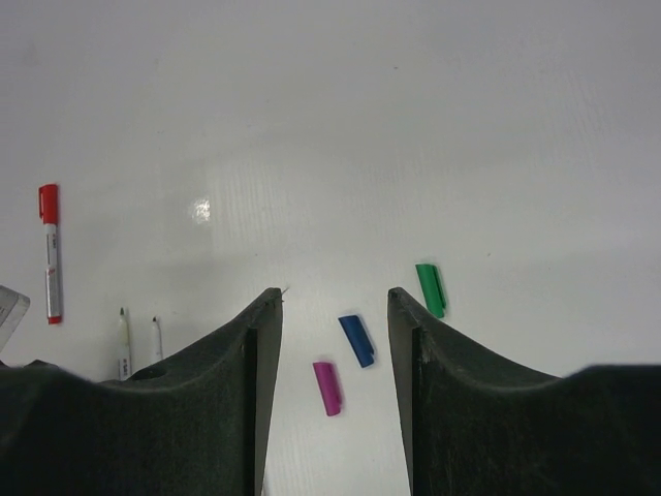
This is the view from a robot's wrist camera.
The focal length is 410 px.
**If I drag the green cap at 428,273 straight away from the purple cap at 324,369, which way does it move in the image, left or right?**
Right

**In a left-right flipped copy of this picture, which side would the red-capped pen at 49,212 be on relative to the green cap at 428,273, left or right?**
Right

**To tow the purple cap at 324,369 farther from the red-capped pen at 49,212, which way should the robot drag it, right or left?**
Right

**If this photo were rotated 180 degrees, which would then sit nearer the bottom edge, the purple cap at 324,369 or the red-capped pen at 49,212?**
The red-capped pen

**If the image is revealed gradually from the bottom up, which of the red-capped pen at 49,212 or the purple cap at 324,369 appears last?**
The red-capped pen

